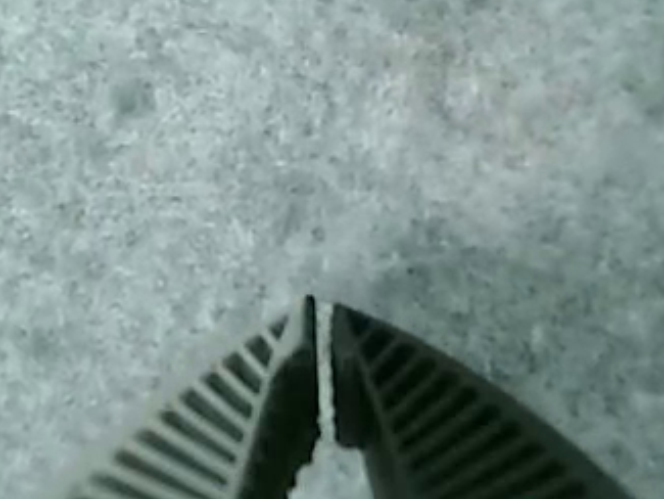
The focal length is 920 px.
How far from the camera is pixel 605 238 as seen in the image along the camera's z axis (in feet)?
0.488

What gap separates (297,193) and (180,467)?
6.6 cm

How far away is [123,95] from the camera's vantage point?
15.9 centimetres

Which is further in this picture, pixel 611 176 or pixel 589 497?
pixel 611 176

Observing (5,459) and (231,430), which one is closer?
(231,430)

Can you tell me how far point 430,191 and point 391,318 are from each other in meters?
0.022

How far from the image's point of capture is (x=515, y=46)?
0.500 ft

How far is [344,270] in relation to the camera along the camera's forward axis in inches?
6.04

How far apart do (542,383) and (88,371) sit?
0.074 metres

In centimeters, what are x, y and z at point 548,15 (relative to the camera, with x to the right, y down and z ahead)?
(3.7, -4.0, 15.2)

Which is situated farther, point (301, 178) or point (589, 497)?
point (301, 178)

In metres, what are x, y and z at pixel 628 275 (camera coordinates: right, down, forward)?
(0.048, 0.004, 0.148)

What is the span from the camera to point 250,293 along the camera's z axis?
15.5 centimetres

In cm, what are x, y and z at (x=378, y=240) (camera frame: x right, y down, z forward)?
(0.8, -0.2, 15.3)

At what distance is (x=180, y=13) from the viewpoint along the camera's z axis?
0.522 feet

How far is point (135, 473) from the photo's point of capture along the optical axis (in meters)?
0.097

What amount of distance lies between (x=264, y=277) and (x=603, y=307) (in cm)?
5.6

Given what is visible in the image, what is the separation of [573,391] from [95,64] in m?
0.097

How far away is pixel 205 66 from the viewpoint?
15.8 centimetres

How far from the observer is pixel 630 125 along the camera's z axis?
0.149 m

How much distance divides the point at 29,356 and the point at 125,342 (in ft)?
0.052
